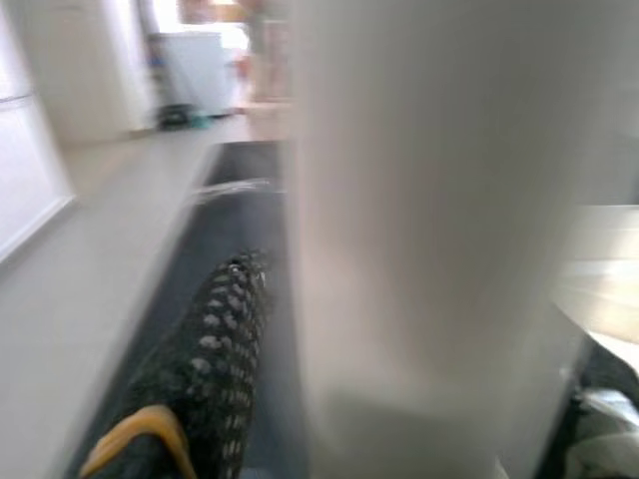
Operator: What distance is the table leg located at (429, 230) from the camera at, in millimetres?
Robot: 53
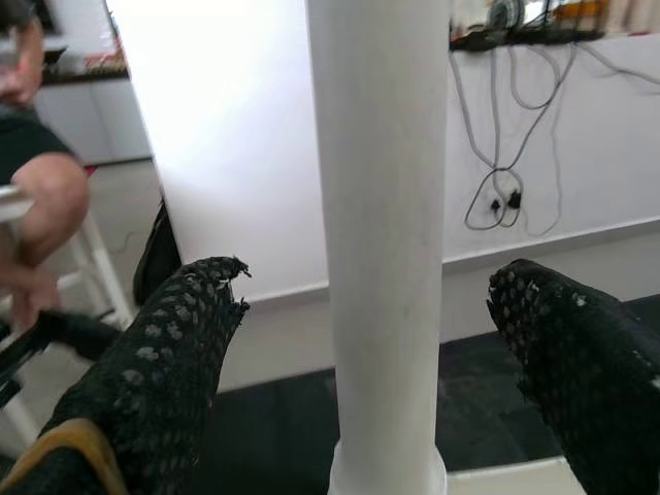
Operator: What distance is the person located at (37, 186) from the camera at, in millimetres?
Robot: 930
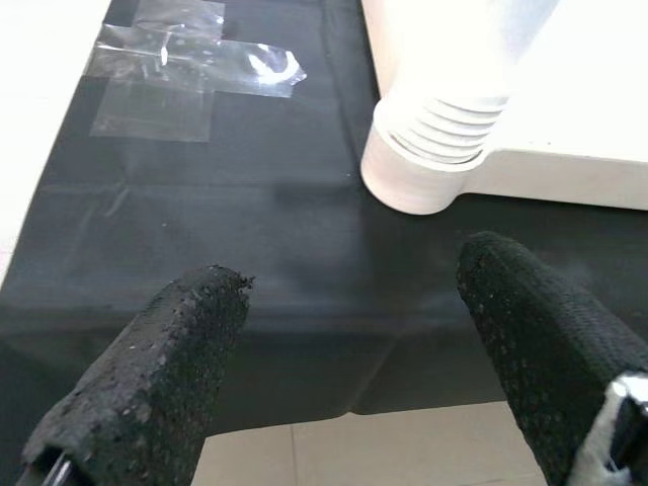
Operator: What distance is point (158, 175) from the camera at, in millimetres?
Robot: 197
